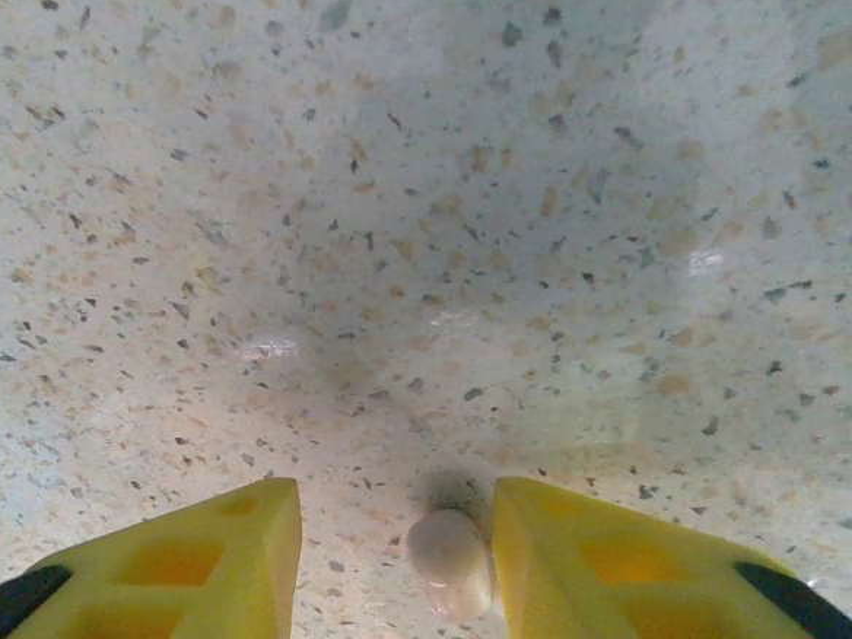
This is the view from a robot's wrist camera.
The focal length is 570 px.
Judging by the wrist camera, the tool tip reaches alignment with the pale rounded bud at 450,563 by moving down.
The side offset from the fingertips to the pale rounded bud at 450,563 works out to 9 mm right.
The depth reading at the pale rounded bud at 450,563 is 98 mm.
